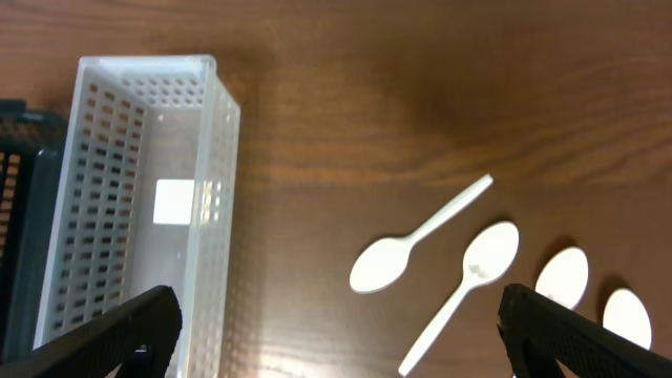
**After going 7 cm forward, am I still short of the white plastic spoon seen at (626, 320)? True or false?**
true

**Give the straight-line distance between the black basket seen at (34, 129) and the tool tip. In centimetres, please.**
about 36.5 cm

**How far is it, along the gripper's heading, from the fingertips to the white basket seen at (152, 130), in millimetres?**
about 288 mm

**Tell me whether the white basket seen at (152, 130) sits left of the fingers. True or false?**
true

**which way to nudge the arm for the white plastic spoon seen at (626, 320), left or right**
right

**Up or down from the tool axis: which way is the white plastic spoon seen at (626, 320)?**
down

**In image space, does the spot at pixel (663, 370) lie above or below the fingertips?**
below

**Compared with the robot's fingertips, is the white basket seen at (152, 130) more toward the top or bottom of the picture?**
top

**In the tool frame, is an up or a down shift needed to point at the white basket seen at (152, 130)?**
down

